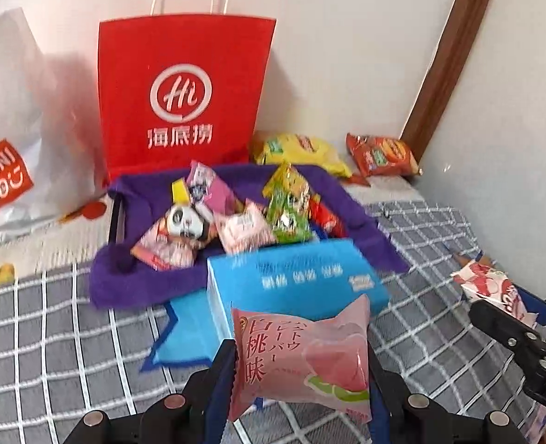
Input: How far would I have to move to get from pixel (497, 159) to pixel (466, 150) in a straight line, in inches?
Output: 3.5
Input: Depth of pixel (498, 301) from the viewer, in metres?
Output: 0.136
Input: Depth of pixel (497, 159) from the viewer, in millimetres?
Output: 485
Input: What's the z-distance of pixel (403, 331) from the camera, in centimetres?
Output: 28.0
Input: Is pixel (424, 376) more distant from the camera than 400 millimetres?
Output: No
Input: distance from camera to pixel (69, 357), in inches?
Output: 7.7
